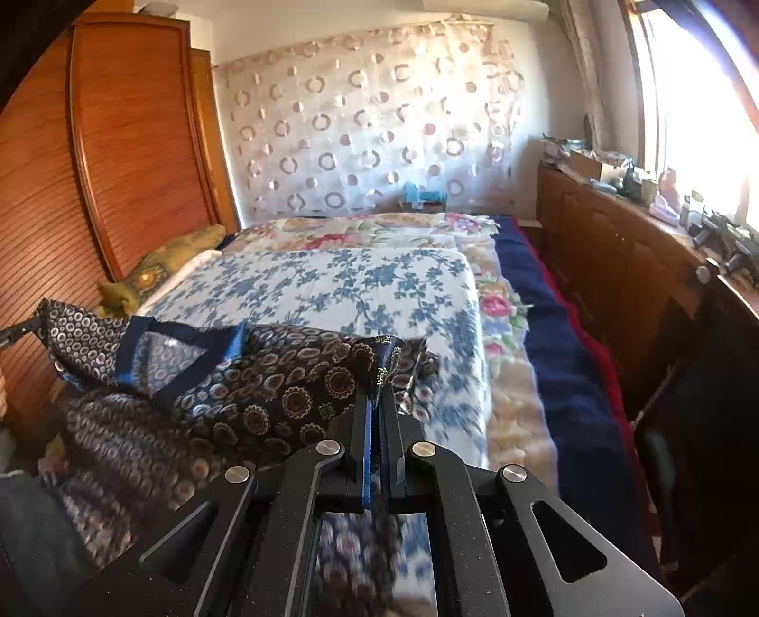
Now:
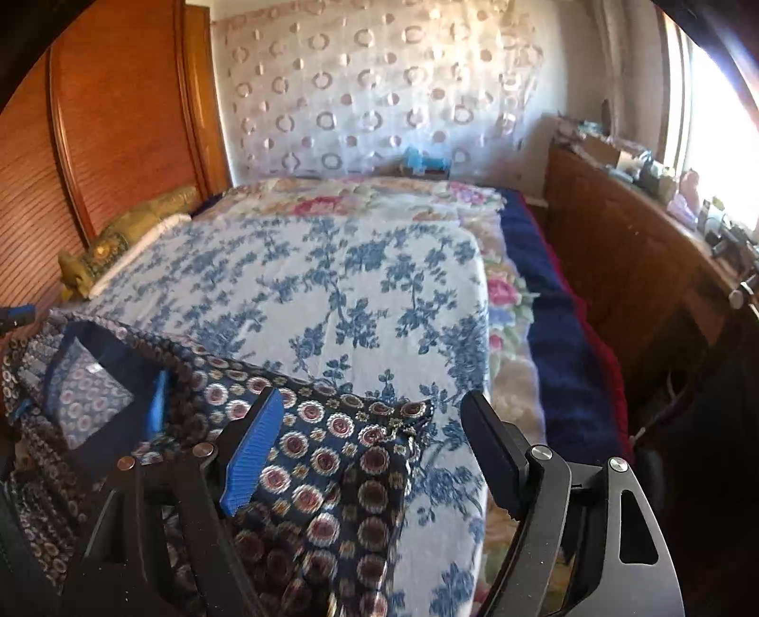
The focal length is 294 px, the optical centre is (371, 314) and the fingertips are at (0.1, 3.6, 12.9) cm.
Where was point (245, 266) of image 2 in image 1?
[283, 288]
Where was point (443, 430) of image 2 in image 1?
[447, 380]
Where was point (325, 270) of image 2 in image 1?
[350, 287]
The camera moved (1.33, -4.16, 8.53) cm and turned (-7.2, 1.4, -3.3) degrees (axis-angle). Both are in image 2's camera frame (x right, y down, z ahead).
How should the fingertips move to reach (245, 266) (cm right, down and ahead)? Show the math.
Match in image 1: (283, 288)
Lens distortion: too large to triangulate
Depth by eye: about 32.6 cm
Right of the camera: about -15.2 cm
Down from the camera: about -5.8 cm
From the fingertips = (right, down, depth) - fingertips = (-15.2, -5.8, 32.6) - (0.1, 3.6, 12.9) = (-15.3, -9.4, 19.7) cm
Is that point where the fingertips would close? no
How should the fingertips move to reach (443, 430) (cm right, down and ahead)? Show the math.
Match in image 1: (447, 380)
Lens distortion: small
Without the rotation = (447, 380) rotated by (7.2, -1.4, 3.3) degrees = (435, 346)
Parallax in y = 346 - 430 = -84 px
Pixels from centre = 346 - 314 = 32 px
Depth = (focal length * move down - pixels from centre * move ahead) / parallax = (294 * (-4.16) - 32 * 8.53) / (-84) = (-1223.04 - 272.96) / (-84) = -1496 / (-84) = 17.8 cm
Right of the camera: about 4.7 cm
Down from the camera: about 7.5 cm
From the fingertips = (right, down, depth) - fingertips = (4.7, 7.5, 17.8) - (0.1, 3.6, 12.9) = (4.6, 3.9, 4.9) cm
Is that point where the fingertips would close? no
